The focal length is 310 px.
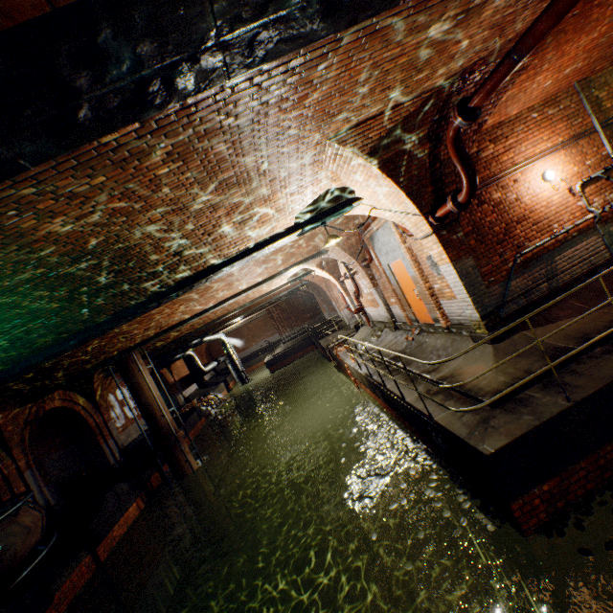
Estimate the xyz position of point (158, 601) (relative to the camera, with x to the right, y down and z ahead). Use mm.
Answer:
(-5070, 10090, 10500)

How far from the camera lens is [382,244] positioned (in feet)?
30.3

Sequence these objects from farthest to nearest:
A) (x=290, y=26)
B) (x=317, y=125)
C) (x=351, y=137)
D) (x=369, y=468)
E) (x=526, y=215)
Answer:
(x=369, y=468) → (x=526, y=215) → (x=351, y=137) → (x=317, y=125) → (x=290, y=26)

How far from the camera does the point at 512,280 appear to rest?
6.59 meters

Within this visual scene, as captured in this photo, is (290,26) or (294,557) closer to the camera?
(290,26)

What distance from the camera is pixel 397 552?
9250mm

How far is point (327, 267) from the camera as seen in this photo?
15.9 metres

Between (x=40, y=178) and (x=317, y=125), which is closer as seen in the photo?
(x=40, y=178)

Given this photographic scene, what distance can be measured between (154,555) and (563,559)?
510 inches

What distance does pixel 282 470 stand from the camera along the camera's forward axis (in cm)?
1864

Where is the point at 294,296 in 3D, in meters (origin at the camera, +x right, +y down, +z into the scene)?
(-1.22, -1.03, 31.28)

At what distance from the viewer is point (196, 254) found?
5559 millimetres

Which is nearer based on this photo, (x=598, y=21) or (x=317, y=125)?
(x=317, y=125)

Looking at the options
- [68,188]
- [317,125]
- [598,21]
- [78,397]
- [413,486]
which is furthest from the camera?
[78,397]

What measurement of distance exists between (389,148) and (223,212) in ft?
9.53

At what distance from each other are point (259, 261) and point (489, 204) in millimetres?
6212

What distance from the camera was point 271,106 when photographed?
9.45 ft

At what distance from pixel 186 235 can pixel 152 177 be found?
1813 millimetres

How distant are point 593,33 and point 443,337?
6.37m

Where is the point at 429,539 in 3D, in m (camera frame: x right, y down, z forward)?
(3.52, 6.67, 8.77)

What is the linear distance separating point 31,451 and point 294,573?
10.4m

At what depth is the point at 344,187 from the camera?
5.98m

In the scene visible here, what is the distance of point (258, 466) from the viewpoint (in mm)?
20188
